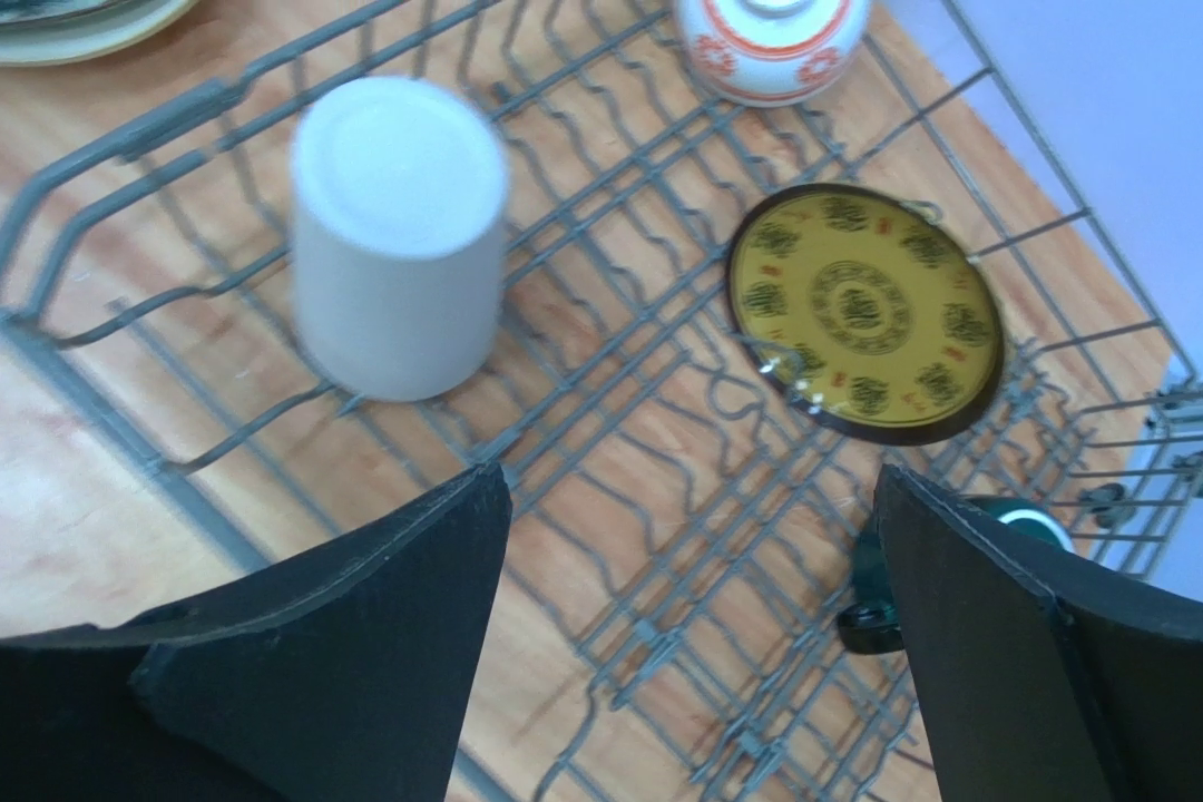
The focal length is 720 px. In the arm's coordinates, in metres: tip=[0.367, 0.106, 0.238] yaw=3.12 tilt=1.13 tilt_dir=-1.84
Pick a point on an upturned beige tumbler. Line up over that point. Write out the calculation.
Upturned beige tumbler: pixel (399, 234)
Spot straight below the gripper: (496, 513)
Error right in the image ≈ -0.057 m
Error up in the image ≈ 0.076 m
Image right, in the arm's axes = (cos(yaw), sin(yaw)) = (cos(3.12), sin(3.12)) = (-1.000, 0.022)
Image up, in the arm's axes = (-sin(yaw), cos(yaw)) = (-0.022, -1.000)
Move = error right × image right + error up × image up = -0.057 × (-1.000, 0.022) + 0.076 × (-0.022, -1.000) = (0.055, -0.077) m
Target = tip + move = (0.367, 0.106) + (0.055, -0.077) = (0.422, 0.029) m
Distance to move = √(0.055² + (-0.077)²) = 0.095 m
Lined up before moving (within 0.02 m)? 0.095 ≥ 0.02, so no
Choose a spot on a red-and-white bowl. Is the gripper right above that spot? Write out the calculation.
Red-and-white bowl: pixel (772, 42)
Spot straight below the gripper: (496, 513)
Error right in the image ≈ 0.118 m
Error up in the image ≈ 0.242 m
Image right, in the arm's axes = (cos(yaw), sin(yaw)) = (cos(3.12), sin(3.12)) = (-1.000, 0.022)
Image up, in the arm's axes = (-sin(yaw), cos(yaw)) = (-0.022, -1.000)
Move = error right × image right + error up × image up = 0.118 × (-1.000, 0.022) + 0.242 × (-0.022, -1.000) = (-0.123, -0.239) m
Target = tip + move = (0.367, 0.106) + (-0.123, -0.239) = (0.244, -0.133) m
Distance to move = √((-0.123)² + (-0.239)²) = 0.269 m
Lined up (within 0.02 m)? 0.269 ≥ 0.02, so no
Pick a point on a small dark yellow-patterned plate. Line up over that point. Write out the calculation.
Small dark yellow-patterned plate: pixel (863, 310)
Spot straight below the gripper: (496, 513)
Error right in the image ≈ 0.162 m
Error up in the image ≈ 0.100 m
Image right, in the arm's axes = (cos(yaw), sin(yaw)) = (cos(3.12), sin(3.12)) = (-1.000, 0.022)
Image up, in the arm's axes = (-sin(yaw), cos(yaw)) = (-0.022, -1.000)
Move = error right × image right + error up × image up = 0.162 × (-1.000, 0.022) + 0.100 × (-0.022, -1.000) = (-0.164, -0.096) m
Target = tip + move = (0.367, 0.106) + (-0.164, -0.096) = (0.203, 0.010) m
Distance to move = √((-0.164)² + (-0.096)²) = 0.190 m
Lined up before moving (within 0.02 m)? 0.190 ≥ 0.02, so no
